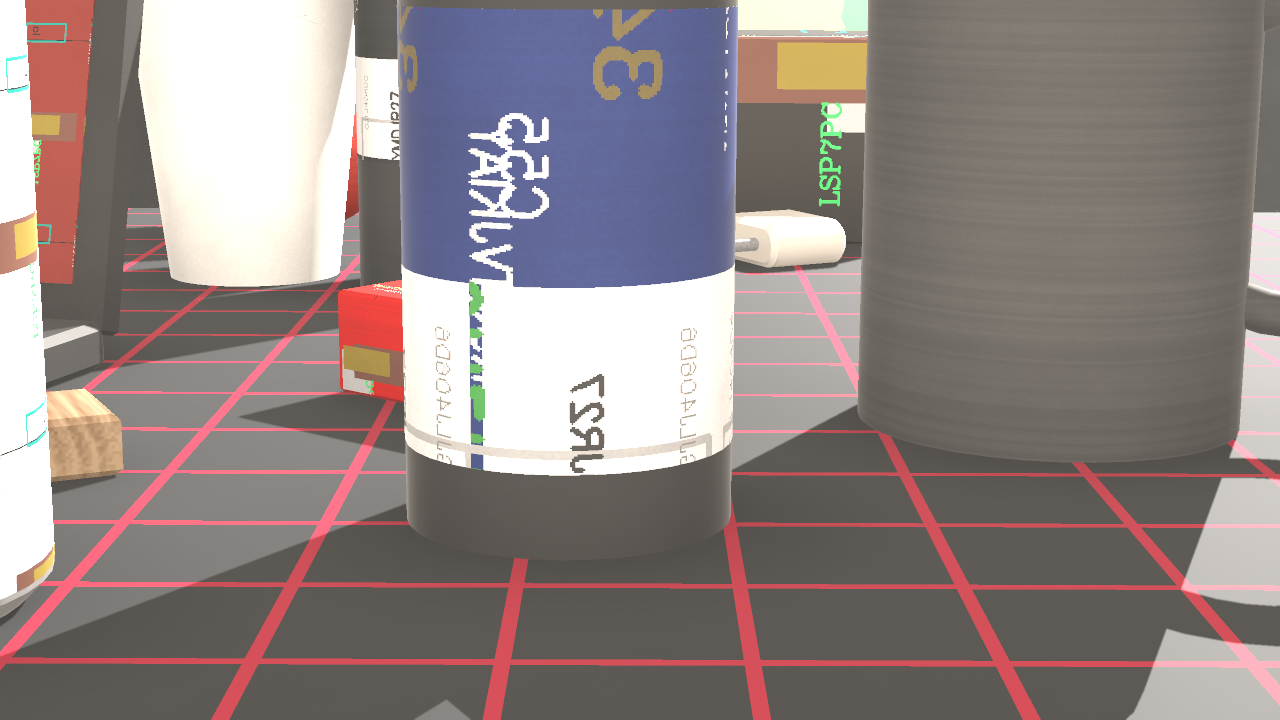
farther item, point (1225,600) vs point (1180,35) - point (1180,35)
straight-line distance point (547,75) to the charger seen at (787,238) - 340 mm
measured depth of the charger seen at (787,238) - 666 mm
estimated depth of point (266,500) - 385 mm
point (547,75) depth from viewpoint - 332 mm
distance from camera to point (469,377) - 346 mm
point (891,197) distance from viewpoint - 430 mm
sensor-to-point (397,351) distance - 466 mm
